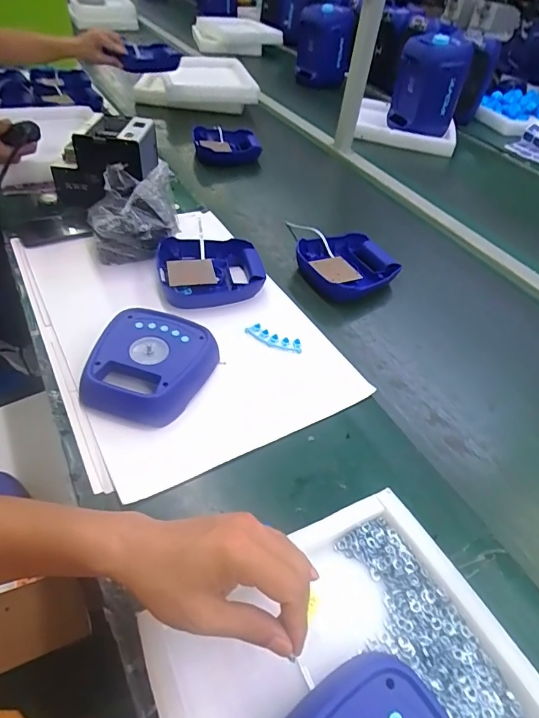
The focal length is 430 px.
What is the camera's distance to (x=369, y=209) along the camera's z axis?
1.029m

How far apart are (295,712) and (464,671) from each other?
157mm

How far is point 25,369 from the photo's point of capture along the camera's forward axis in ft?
4.172

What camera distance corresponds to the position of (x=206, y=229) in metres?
0.953

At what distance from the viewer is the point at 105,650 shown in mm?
828

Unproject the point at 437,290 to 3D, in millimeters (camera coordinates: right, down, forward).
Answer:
(335, -137, 865)

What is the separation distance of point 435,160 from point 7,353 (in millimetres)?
1438

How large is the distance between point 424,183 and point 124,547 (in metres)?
1.477

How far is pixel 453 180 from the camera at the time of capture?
1438mm

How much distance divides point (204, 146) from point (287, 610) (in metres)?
1.144

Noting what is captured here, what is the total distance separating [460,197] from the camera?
1.479m

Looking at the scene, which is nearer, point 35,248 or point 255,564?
point 255,564

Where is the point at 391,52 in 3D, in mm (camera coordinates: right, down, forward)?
(442, -1113, 1578)

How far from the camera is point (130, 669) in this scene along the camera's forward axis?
382 millimetres

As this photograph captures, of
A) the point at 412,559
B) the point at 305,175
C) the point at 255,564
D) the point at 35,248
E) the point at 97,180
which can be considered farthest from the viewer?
the point at 305,175

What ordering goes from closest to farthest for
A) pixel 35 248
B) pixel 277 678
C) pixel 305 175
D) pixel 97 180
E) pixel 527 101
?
pixel 277 678, pixel 35 248, pixel 97 180, pixel 305 175, pixel 527 101

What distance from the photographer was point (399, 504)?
475 mm

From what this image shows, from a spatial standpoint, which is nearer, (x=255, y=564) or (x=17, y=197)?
(x=255, y=564)

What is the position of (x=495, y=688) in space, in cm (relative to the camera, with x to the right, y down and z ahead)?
(19.9, 28.9, 37.9)

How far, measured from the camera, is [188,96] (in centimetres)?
131.3

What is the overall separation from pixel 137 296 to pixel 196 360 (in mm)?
266

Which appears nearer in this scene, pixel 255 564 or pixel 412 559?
pixel 255 564

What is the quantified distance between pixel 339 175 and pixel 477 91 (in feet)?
2.049
